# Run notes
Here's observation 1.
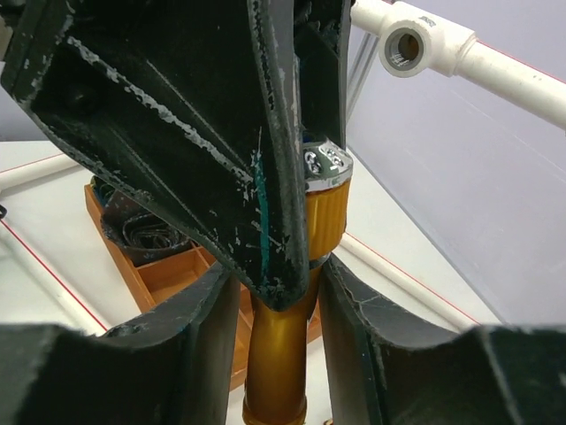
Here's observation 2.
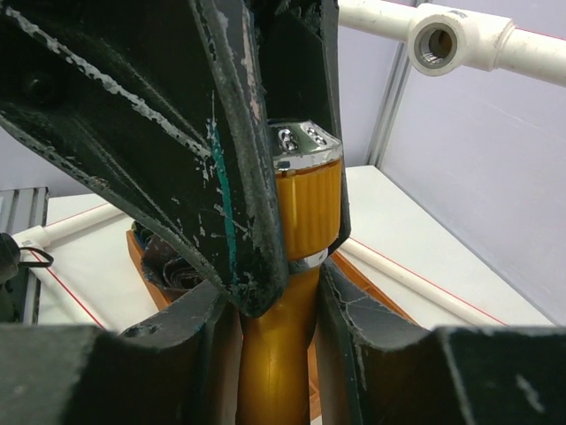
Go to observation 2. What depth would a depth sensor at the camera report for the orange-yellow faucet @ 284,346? The orange-yellow faucet @ 284,346 sits about 4.0 in away.
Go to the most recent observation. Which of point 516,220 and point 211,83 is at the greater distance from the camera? Point 516,220 is the more distant one.
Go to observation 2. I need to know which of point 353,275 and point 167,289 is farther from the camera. Point 353,275.
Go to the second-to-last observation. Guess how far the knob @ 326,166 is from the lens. I'd say 3.9 in.
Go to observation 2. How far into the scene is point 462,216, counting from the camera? Somewhere near 29.4 in.
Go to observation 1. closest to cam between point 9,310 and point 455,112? Going with point 9,310.
